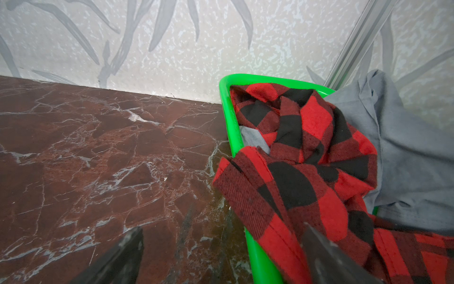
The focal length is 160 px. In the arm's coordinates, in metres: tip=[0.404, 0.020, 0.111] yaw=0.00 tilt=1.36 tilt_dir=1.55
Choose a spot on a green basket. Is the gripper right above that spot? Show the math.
Green basket: pixel (265, 272)
Spot straight below the gripper: (207, 283)
Offset right in the image ≈ 0.028 m
Offset up in the image ≈ -0.015 m (measured parallel to the ground, though from here the point appears above the landing spot)
Image right, in the arm's axes = (cos(yaw), sin(yaw)) = (cos(0.00), sin(0.00)) = (1.000, 0.000)
Image up, in the arm's axes = (-sin(yaw), cos(yaw)) = (0.000, 1.000)
Move = offset right · image right + offset up · image up = 0.028 · (1.000, 0.000) + (-0.015) · (0.000, 1.000) = (0.028, -0.015) m
Target = tip + move = (0.404, 0.020) + (0.028, -0.015) = (0.432, 0.005) m
Distance to move = √(0.028² + (-0.015)²) = 0.032 m
Lined up (within 0.02 m)? 0.032 ≥ 0.02, so no
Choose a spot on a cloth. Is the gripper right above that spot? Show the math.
Cloth: pixel (308, 184)
Spot straight below the gripper: (207, 283)
Offset right in the image ≈ 0.082 m
Offset up in the image ≈ 0.047 m
Image right, in the arm's axes = (cos(yaw), sin(yaw)) = (cos(0.00), sin(0.00)) = (1.000, 0.000)
Image up, in the arm's axes = (-sin(yaw), cos(yaw)) = (0.000, 1.000)
Move = offset right · image right + offset up · image up = 0.082 · (1.000, 0.000) + 0.047 · (0.000, 1.000) = (0.082, 0.047) m
Target = tip + move = (0.404, 0.020) + (0.082, 0.047) = (0.486, 0.067) m
Distance to move = √(0.082² + 0.047²) = 0.095 m
Lined up (within 0.02 m)? 0.095 ≥ 0.02, so no
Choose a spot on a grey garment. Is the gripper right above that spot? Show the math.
Grey garment: pixel (395, 137)
Spot straight below the gripper: (207, 283)
Offset right in the image ≈ 0.248 m
Offset up in the image ≈ 0.133 m
Image right, in the arm's axes = (cos(yaw), sin(yaw)) = (cos(0.00), sin(0.00)) = (1.000, 0.000)
Image up, in the arm's axes = (-sin(yaw), cos(yaw)) = (0.000, 1.000)
Move = offset right · image right + offset up · image up = 0.248 · (1.000, 0.000) + 0.133 · (0.000, 1.000) = (0.248, 0.133) m
Target = tip + move = (0.404, 0.020) + (0.248, 0.133) = (0.652, 0.153) m
Distance to move = √(0.248² + 0.133²) = 0.281 m
Lined up (within 0.02 m)? 0.281 ≥ 0.02, so no
